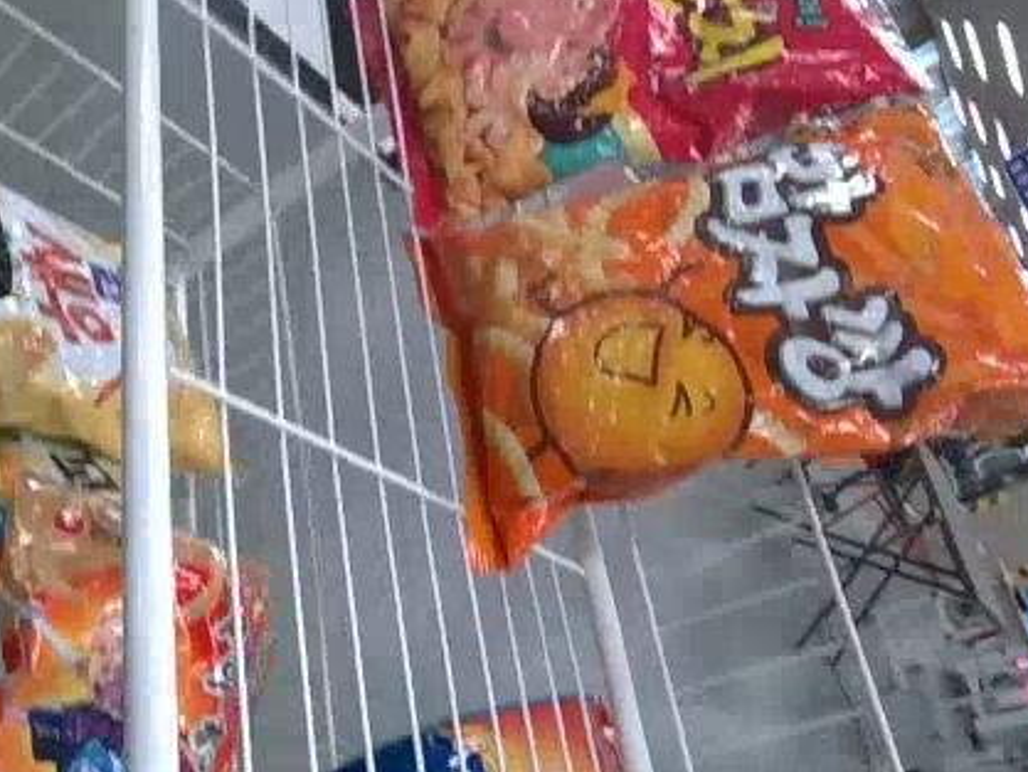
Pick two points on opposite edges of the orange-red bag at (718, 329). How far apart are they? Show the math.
Physical size ≈ 20.8 cm
Edge pixels: (457, 394), (1014, 257)
Apparent size = sqrt((1014 - 457)^2 + (394 - 257)^2) = 574 px
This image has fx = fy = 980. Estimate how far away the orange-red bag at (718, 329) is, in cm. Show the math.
Depth = focal length * physical size / apparent size = 980 * 20.8 / 574 = 35.5 cm
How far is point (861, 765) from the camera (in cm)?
405.0
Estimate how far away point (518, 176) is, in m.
0.425
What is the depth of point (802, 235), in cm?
36.1
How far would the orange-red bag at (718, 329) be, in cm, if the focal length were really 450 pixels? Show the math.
Depth = focal length * physical size / apparent size = 450 * 20.8 / 574 = 16.3 cm
